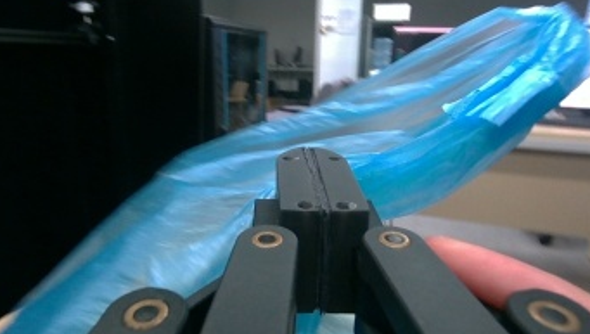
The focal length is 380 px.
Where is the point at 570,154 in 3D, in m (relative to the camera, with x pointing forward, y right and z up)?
(1.475, 1.048, 0.047)

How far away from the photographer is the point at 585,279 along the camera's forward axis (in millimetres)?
1873

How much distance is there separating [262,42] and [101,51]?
849 mm

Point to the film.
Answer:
(431,122)

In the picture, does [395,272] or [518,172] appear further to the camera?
[518,172]

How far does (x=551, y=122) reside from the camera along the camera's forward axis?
1657mm

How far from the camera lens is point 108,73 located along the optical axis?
1387 millimetres

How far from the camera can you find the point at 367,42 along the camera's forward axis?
4.585 meters

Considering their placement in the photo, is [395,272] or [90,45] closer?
[395,272]

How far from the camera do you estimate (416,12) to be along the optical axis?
14.818 feet

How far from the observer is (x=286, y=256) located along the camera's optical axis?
6.7 cm

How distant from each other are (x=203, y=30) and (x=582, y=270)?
6.943ft

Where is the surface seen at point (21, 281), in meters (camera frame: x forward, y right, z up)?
(1.194, -0.897, -0.376)

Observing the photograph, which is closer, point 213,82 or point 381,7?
point 213,82

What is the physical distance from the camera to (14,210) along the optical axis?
1144mm

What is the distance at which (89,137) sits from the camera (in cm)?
138.9

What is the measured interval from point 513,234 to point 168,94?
2083 mm

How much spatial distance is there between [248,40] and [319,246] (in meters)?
1.832
